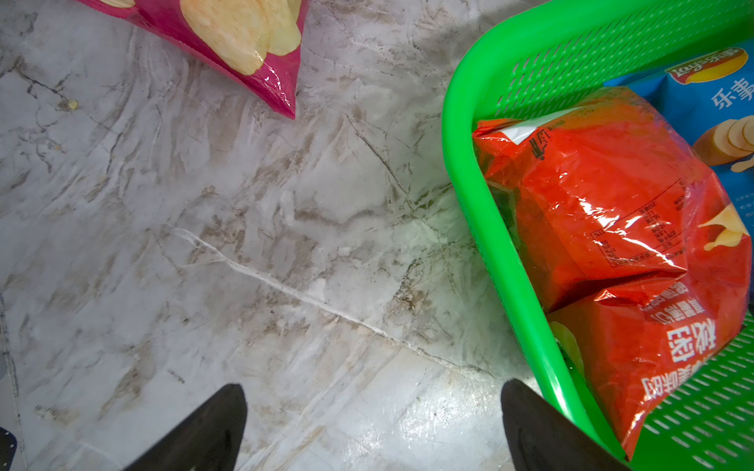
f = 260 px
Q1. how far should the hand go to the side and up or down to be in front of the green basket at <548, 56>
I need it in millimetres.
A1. right by 110 millimeters / up by 112 millimeters

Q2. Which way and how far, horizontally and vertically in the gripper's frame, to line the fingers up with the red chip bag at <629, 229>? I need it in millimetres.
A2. right by 136 millimeters / up by 32 millimeters

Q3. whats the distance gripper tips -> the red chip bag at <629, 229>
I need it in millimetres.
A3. ~154 millimeters

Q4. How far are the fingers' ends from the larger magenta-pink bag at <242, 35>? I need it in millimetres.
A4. ~221 millimeters

